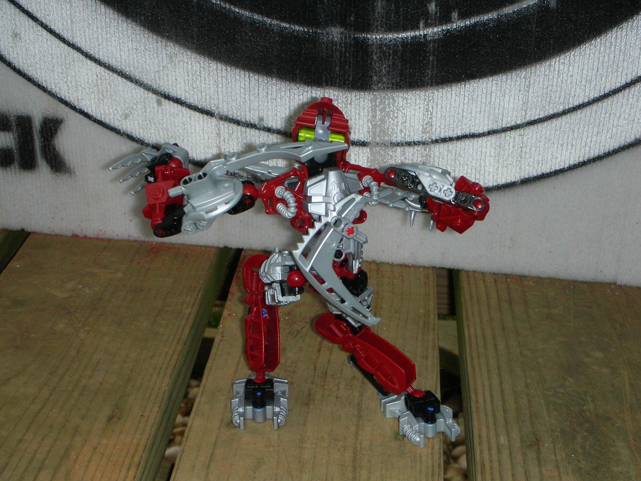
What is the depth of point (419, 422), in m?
0.75
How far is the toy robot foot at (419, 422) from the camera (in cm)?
76.1
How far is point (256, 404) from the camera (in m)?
0.77
